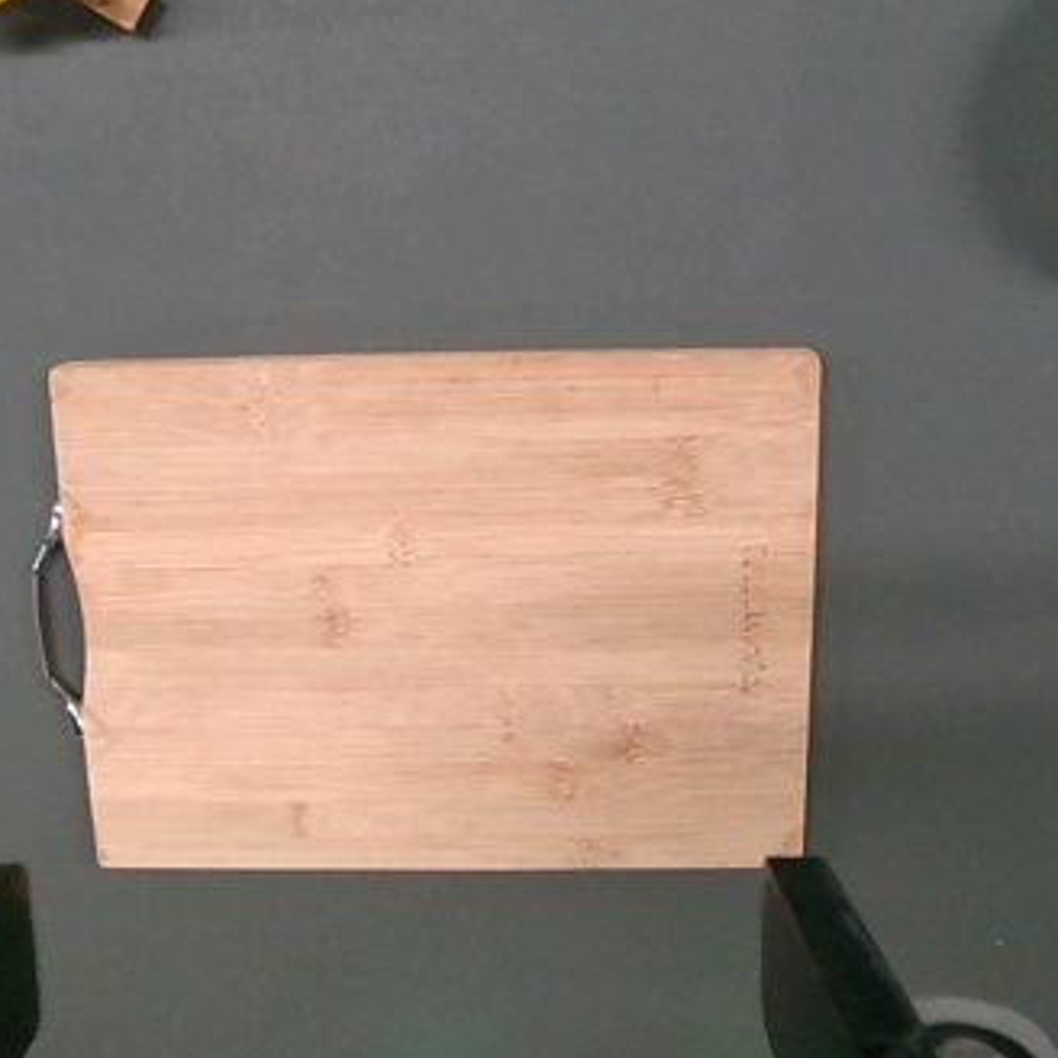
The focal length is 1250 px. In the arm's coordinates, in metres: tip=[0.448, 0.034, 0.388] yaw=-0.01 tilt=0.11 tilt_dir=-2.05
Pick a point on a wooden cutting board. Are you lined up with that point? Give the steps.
Wooden cutting board: at (430, 608)
Going straight down, the gripper lands at: (498, 451)
Offset right in the image ≈ -0.031 m
Offset up in the image ≈ -0.071 m
Image right, in the arm's axes = (cos(yaw), sin(yaw)) = (cos(-0.01), sin(-0.01)) = (1.000, -0.010)
Image up, in the arm's axes = (-sin(yaw), cos(yaw)) = (0.010, 1.000)
Move = offset right · image right + offset up · image up = -0.031 · (1.000, -0.010) + (-0.071) · (0.010, 1.000) = (-0.032, -0.071) m
Goal = tip + move = (0.448, 0.034) + (-0.032, -0.071) = (0.416, -0.037) m
Distance to move = √((-0.032)² + (-0.071)²) = 0.078 m
Lined up (within 0.02 m)? 0.078 ≥ 0.02, so no
